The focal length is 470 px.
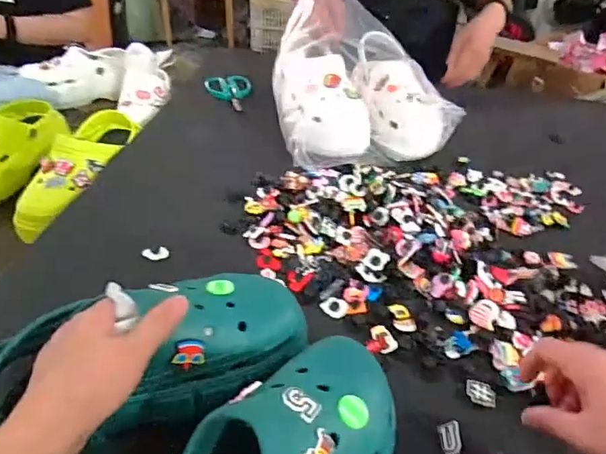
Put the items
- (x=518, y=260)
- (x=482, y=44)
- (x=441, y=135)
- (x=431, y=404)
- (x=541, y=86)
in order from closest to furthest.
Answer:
1. (x=431, y=404)
2. (x=518, y=260)
3. (x=441, y=135)
4. (x=482, y=44)
5. (x=541, y=86)

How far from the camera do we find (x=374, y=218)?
2.005 feet

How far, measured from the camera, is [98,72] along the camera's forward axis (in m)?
1.008

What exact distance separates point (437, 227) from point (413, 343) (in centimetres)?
17.2

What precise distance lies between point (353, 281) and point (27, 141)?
60.0 cm

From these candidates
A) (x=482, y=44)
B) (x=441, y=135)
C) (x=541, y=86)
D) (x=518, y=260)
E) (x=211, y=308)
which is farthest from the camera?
(x=541, y=86)

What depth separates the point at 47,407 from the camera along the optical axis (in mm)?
286

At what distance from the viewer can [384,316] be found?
0.507m

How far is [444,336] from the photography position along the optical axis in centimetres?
49.2

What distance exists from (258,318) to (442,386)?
20.6cm

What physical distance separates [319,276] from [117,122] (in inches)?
18.86

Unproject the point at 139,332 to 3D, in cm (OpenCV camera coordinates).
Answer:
(-11.3, 7.3, 33.5)

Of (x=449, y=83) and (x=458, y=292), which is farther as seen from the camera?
(x=449, y=83)

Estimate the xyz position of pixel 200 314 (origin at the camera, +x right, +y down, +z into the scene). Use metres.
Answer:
(-0.082, 0.070, 0.387)

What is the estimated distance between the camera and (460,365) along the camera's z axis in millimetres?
475

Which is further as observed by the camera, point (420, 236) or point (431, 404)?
point (420, 236)

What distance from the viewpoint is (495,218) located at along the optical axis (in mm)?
643

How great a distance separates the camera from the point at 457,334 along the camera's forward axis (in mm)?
493

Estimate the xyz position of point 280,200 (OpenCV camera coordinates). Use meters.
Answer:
(-0.030, -0.036, 0.645)

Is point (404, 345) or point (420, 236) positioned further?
point (420, 236)

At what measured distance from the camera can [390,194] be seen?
2.051ft

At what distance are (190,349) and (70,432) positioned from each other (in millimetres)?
96
